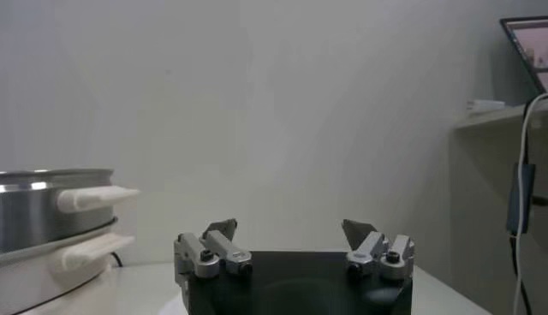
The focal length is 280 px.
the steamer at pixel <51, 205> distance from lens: 0.283 m.
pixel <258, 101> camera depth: 0.687 m.
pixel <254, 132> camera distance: 0.684 m.
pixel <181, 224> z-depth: 0.668 m.
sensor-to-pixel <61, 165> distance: 0.664 m.
